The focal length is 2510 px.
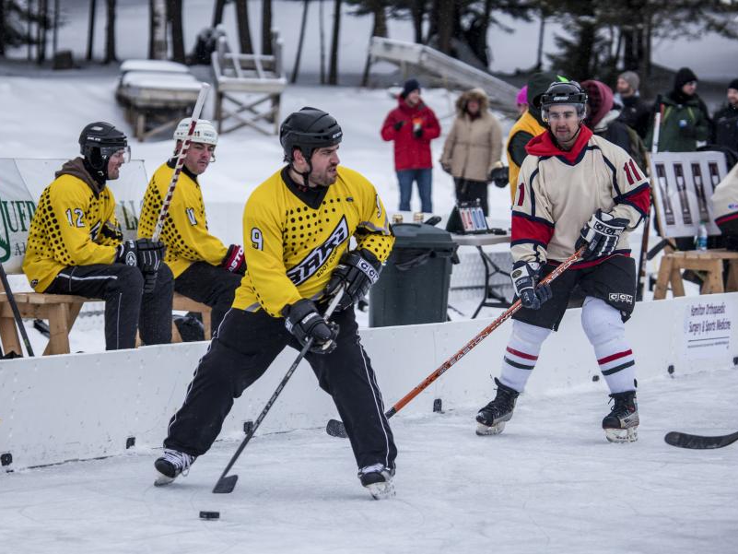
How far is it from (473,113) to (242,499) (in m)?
12.0

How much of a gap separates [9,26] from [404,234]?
56.7m

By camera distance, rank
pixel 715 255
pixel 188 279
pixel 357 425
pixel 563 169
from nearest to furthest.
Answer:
pixel 357 425 → pixel 563 169 → pixel 188 279 → pixel 715 255

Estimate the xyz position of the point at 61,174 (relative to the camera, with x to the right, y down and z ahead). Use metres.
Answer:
(-1.50, -0.50, 12.26)

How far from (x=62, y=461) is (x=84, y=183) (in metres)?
2.44

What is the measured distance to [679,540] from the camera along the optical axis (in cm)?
799

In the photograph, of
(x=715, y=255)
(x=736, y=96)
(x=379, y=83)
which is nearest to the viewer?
(x=715, y=255)

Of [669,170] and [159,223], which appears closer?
[159,223]

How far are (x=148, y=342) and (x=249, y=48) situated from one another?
3567cm

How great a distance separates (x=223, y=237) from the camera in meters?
19.9

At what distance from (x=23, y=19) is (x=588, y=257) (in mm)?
58881

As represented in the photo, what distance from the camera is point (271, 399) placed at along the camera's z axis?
359 inches

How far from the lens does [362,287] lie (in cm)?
913

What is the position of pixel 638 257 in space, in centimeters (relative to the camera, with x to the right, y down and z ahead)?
(216, -16, 2015)

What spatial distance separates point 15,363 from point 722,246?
8.93m

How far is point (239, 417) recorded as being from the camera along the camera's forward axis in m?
11.3

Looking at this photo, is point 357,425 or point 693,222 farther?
point 693,222

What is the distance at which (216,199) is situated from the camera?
83.8ft

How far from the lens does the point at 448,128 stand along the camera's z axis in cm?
4159

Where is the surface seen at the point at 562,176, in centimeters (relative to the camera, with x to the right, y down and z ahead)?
(84, -44, 1097)

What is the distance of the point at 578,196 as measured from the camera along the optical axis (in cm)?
1099

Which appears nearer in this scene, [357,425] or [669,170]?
[357,425]

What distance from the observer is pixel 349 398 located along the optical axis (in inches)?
356
